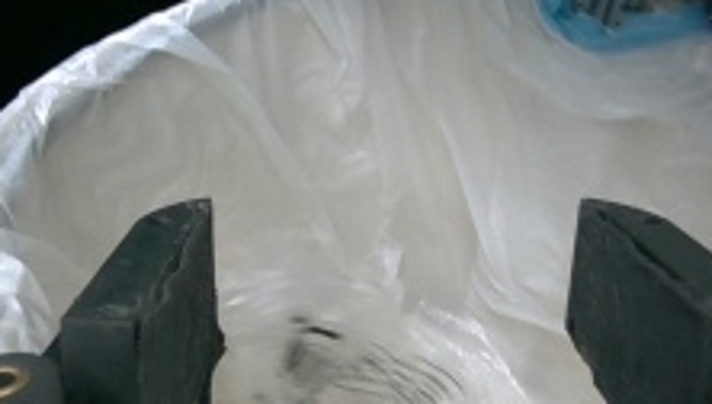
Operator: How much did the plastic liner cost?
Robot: I can't tell its price from the photo.
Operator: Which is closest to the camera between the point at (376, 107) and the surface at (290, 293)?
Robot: point at (376, 107)
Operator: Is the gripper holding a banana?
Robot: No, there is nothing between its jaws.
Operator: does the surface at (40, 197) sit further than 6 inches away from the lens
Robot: yes
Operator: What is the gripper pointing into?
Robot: It seems to be pointing into a round container lined with thin, whitish plastic.
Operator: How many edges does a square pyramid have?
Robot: Eight edges
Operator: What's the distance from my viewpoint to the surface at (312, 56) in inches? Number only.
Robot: 10.3
